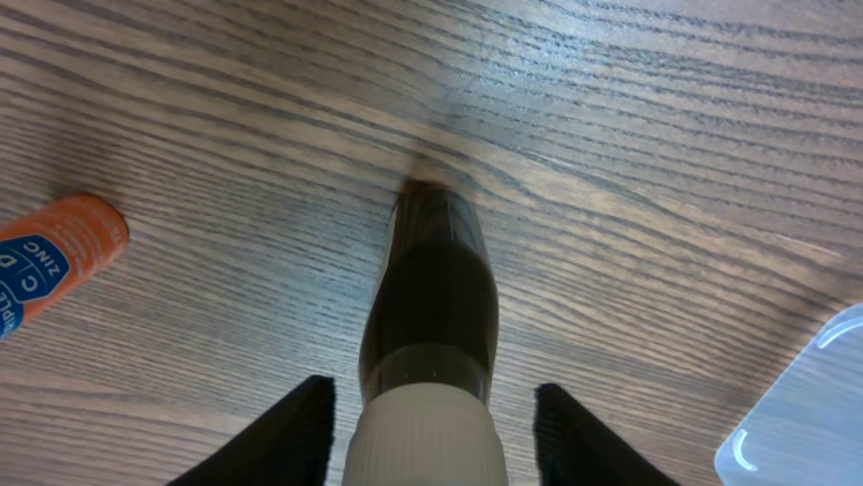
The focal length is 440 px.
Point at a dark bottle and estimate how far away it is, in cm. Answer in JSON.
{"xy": [429, 342], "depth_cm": 9.1}
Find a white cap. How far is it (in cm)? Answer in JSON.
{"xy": [424, 443], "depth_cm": 6.9}
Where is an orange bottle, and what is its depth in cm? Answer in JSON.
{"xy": [61, 243], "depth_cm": 14.1}
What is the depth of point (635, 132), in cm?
15.2
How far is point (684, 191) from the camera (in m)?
0.16
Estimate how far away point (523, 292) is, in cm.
18.0
